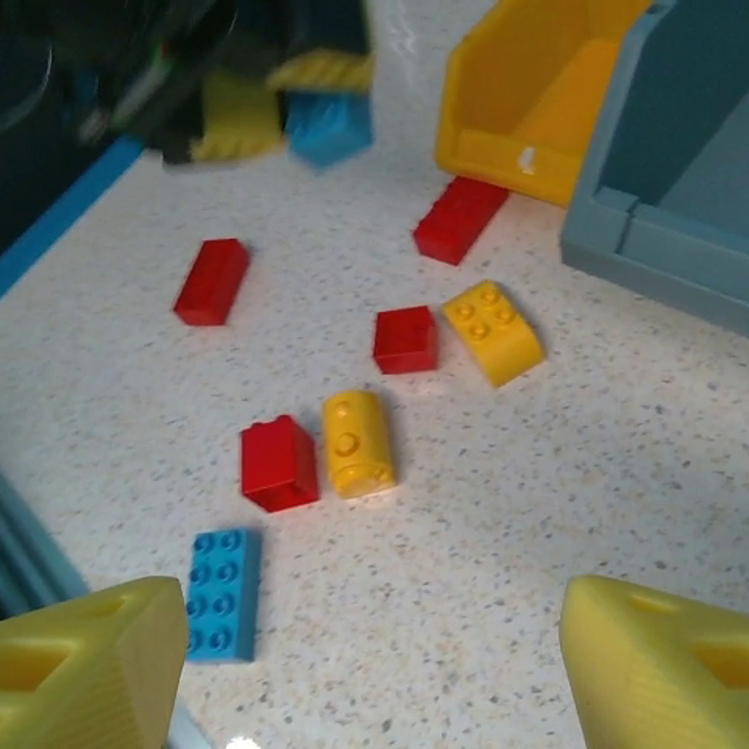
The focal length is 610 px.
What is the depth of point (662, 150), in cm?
31.8
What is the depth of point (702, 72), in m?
0.308
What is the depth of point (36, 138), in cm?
59.6
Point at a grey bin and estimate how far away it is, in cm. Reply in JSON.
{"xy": [715, 206], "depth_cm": 33.3}
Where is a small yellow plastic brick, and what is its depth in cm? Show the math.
Position in the image: (487, 320)
Opposite edges: (466, 290), (522, 372)
Apparent size = sqrt((522 - 466)**2 + (372 - 290)**2) = 99 px
Physical size ~ 5.6 cm
Depth = focal length * physical size / apparent size = 610 * 5.6 / 99 = 34.5 cm
